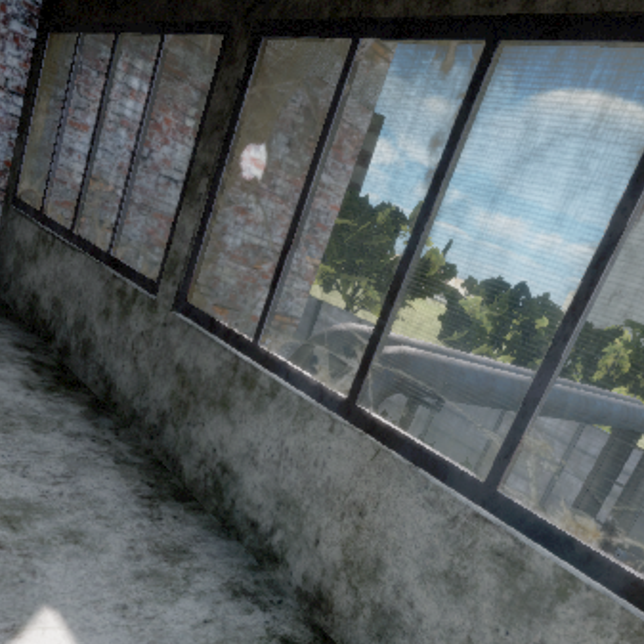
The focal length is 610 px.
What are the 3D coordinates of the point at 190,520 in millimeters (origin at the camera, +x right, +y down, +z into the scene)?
(-651, 980, 2857)

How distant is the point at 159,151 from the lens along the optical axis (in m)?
6.87

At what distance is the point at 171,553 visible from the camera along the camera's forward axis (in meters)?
2.51

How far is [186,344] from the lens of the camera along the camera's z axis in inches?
134

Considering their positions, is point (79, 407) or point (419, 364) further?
point (419, 364)

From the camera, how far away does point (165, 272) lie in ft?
12.1

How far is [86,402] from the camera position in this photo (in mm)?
3919

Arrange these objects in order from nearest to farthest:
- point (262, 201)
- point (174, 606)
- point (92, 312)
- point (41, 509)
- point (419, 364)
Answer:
1. point (174, 606)
2. point (41, 509)
3. point (92, 312)
4. point (419, 364)
5. point (262, 201)

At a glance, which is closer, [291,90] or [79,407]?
[79,407]

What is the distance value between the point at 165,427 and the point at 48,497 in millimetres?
909

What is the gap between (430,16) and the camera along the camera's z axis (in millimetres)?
2585

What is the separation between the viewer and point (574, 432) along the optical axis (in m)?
21.6

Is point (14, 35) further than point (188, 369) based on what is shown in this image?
Yes

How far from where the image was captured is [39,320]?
16.4 ft

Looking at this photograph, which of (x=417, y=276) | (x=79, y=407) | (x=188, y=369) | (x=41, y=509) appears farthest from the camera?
(x=417, y=276)

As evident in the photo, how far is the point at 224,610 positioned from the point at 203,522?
2.26ft

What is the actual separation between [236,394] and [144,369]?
941 mm

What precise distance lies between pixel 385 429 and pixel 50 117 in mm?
5189

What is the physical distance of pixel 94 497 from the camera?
2.75 meters

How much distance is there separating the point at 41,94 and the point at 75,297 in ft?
7.32

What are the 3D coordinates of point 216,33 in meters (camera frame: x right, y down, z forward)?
(-0.59, -1.53, 3.70)

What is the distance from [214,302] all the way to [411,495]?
5979mm

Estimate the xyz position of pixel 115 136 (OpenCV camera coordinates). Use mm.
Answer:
(-2089, -1793, 6533)
